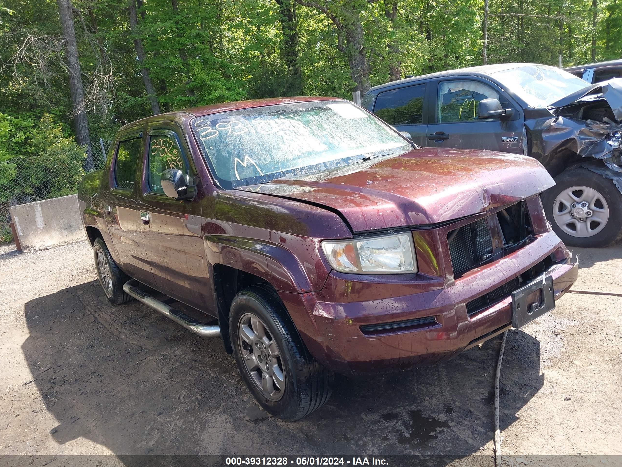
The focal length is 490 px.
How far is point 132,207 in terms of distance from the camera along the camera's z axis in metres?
4.29

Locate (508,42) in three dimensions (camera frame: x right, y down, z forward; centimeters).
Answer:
(1120, -1083, 2756)

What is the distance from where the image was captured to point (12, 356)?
470 centimetres

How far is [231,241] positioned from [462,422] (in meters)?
1.69

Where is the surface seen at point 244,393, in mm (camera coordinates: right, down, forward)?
(-461, 1118, 3383)

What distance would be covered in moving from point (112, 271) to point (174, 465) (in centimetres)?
311

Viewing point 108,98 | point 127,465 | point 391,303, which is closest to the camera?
point 391,303

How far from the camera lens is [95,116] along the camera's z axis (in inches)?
804

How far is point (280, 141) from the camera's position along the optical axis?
3515 millimetres

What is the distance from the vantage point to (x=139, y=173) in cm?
419

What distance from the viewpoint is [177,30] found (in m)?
19.5

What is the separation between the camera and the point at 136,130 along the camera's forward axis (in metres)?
4.44

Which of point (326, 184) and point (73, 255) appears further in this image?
point (73, 255)

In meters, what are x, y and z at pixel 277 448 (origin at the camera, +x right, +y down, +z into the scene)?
(-0.19, 1.21, 2.74)

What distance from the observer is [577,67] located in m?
8.43

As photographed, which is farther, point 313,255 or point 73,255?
point 73,255

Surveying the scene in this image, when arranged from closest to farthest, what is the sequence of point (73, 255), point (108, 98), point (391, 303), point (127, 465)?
1. point (391, 303)
2. point (127, 465)
3. point (73, 255)
4. point (108, 98)

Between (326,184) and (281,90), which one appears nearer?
(326,184)

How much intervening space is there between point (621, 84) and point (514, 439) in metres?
4.39

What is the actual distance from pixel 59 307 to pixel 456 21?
62.6ft

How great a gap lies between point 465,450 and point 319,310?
106 centimetres

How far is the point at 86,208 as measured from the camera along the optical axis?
5.71 metres

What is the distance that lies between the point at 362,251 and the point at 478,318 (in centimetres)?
68
